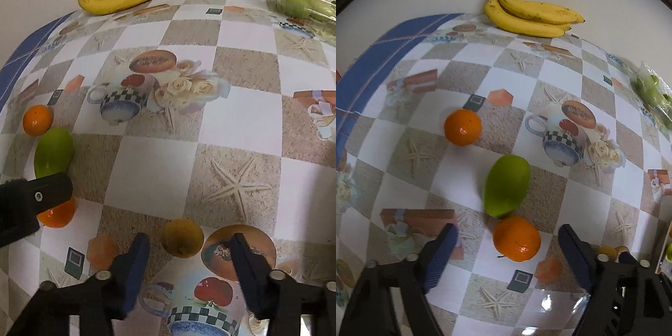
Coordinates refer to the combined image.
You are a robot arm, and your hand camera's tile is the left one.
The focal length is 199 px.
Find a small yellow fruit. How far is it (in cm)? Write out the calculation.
Location: (184, 238)
Opposite edges: (159, 238), (204, 238)
Span in the image = 204 - 159 = 45 px
Real span: about 2.8 cm
Depth = focal length * real span / span in the image = 199 * 2.8 / 45 = 12.4 cm
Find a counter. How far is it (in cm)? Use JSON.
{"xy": [156, 158], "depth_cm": 15.4}
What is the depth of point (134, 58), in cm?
18.6
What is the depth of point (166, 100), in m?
0.17
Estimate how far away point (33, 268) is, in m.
0.15
